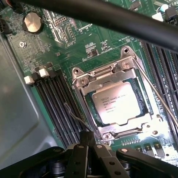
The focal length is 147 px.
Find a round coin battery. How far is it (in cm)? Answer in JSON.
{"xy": [32, 22], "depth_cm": 15.5}
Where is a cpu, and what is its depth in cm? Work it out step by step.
Position in the image: (118, 101)
Edge pixels: (98, 112), (136, 97)
Apparent size = sqrt((136 - 98)^2 + (112 - 97)^2) = 41 px
Real size: about 4.2 cm
Distance from the camera = focal length * real size / apparent size = 147 * 4.2 / 41 = 15.1 cm
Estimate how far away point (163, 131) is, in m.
0.157
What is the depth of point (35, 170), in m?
0.084
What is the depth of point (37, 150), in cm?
16.1
